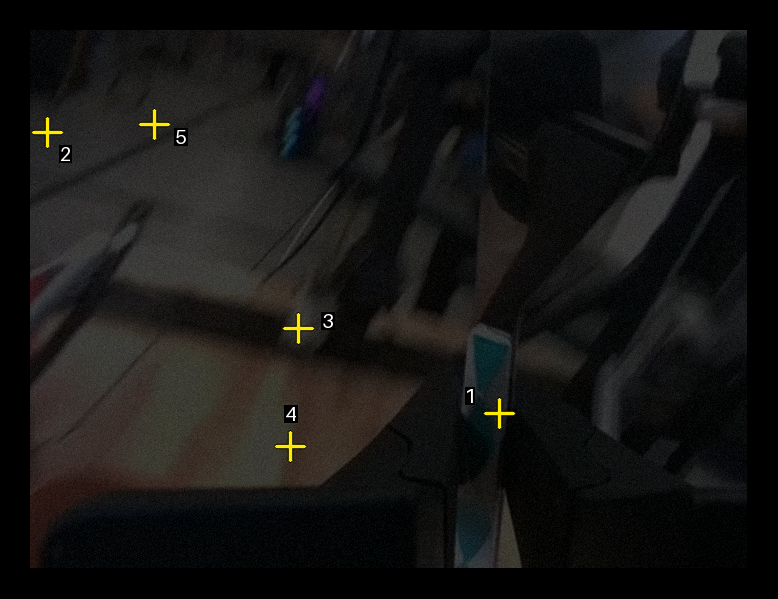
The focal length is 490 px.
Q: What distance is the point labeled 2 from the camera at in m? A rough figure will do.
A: Around 3.13 m.
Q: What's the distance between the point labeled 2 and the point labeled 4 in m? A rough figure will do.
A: Around 3.46 m.
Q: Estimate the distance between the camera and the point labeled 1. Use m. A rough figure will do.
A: Around 0.08 m.
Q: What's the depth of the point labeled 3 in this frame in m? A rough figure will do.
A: Around 0.68 m.
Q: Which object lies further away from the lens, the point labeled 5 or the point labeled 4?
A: The point labeled 5.
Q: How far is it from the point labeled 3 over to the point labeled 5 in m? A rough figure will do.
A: Around 3.73 m.
